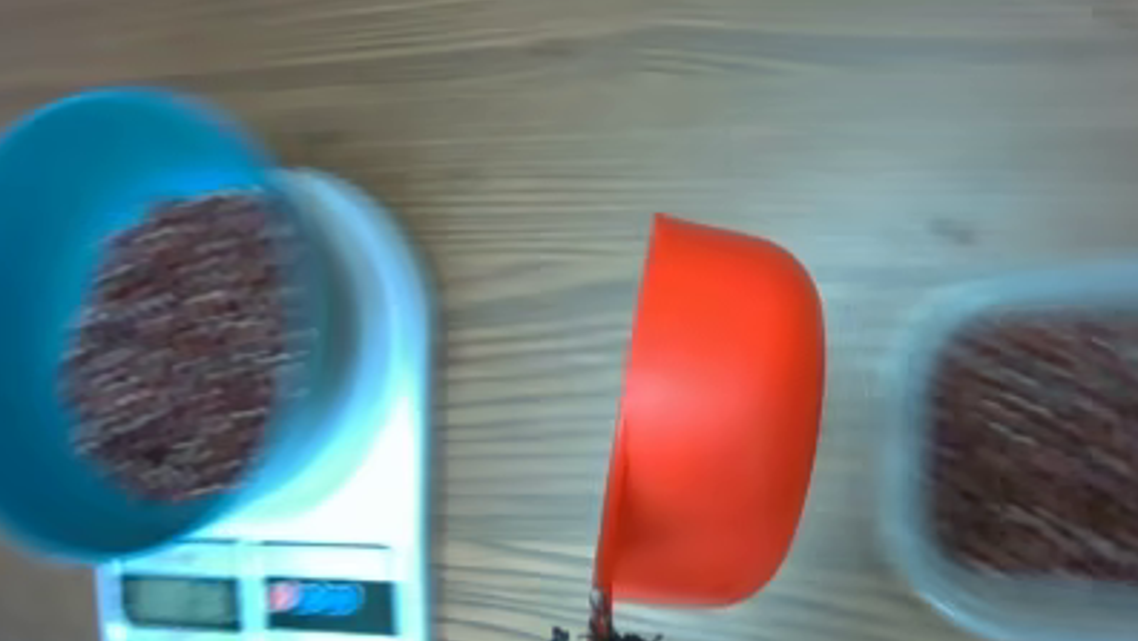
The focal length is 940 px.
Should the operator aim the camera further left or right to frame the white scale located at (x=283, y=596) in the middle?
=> left
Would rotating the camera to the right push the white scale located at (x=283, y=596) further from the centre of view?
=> yes
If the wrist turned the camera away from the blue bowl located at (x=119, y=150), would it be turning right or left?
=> right
